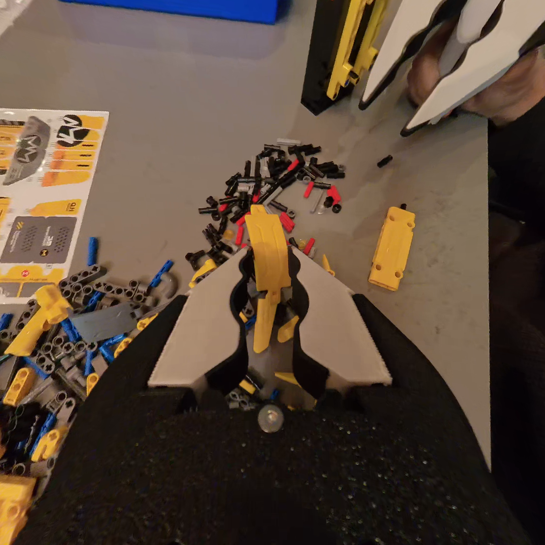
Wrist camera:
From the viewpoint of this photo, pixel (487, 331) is 17.9 centimetres away.
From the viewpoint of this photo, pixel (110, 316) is 15.5 centimetres away.
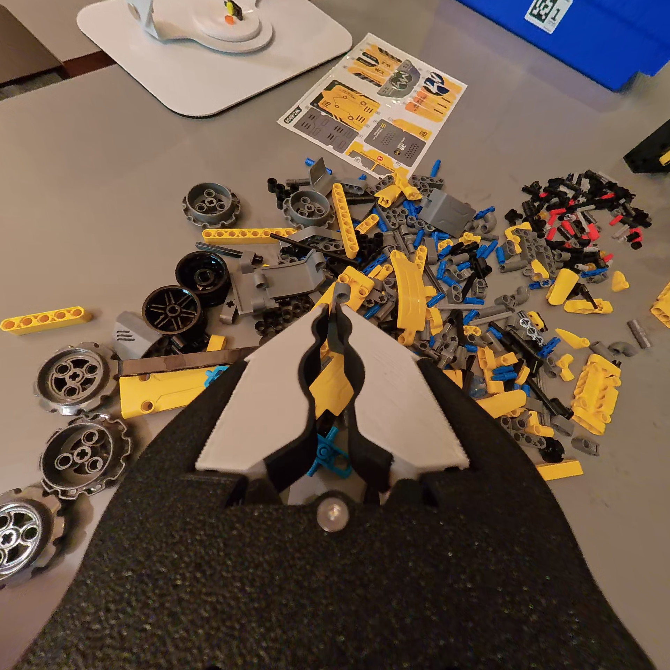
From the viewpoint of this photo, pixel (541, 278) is 23.1 centimetres away.
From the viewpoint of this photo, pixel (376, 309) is 20.1 centimetres away.
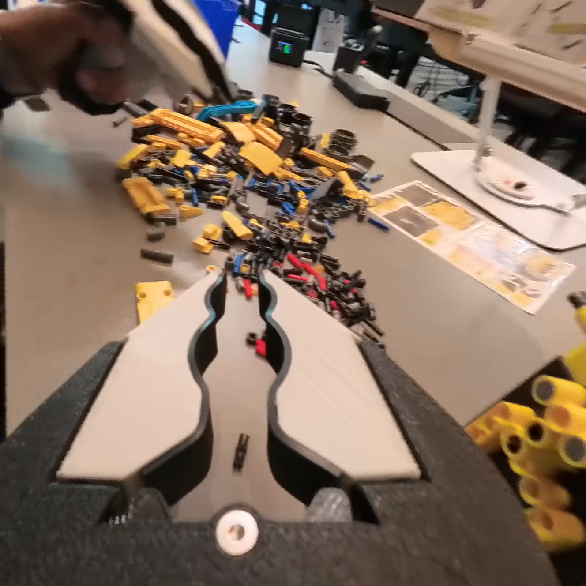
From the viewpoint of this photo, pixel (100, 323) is 20.4 centimetres away.
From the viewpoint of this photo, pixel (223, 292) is 12.9 centimetres away.
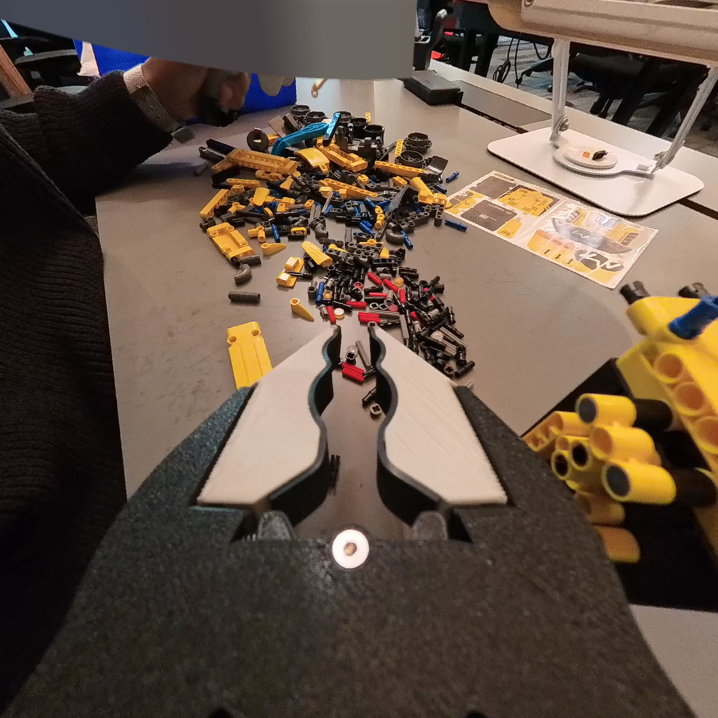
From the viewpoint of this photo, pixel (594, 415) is 6.9 centimetres away.
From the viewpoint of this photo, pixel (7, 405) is 15.4 centimetres away.
